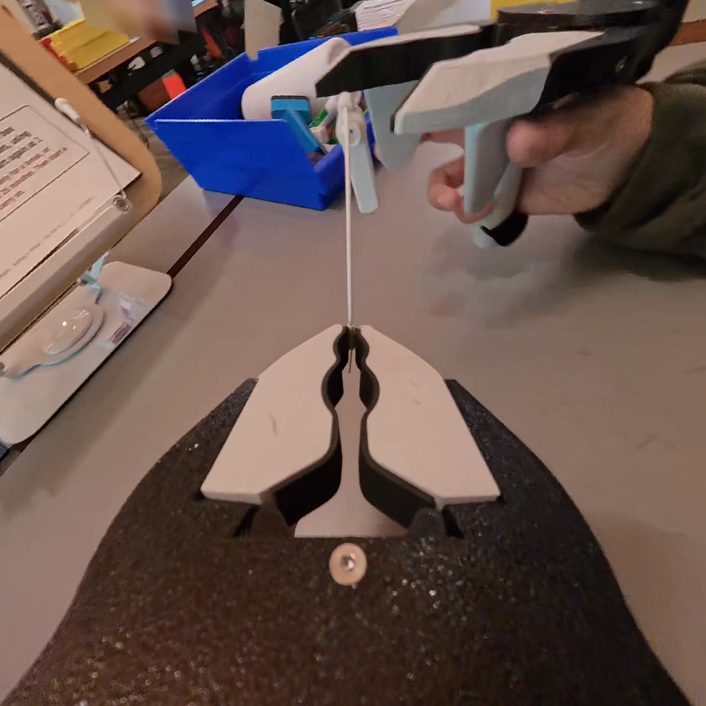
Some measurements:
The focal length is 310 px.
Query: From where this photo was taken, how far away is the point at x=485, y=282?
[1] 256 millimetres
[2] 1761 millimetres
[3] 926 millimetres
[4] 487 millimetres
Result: [1]
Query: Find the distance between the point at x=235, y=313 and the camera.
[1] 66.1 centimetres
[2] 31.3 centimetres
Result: [2]
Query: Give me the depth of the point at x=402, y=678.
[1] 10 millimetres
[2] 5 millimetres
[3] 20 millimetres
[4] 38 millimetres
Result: [4]
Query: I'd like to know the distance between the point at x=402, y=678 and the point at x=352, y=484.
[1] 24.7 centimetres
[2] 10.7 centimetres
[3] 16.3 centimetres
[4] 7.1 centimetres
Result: [3]
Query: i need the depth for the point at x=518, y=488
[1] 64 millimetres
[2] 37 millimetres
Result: [1]
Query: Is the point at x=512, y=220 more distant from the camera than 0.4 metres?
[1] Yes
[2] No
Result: [2]
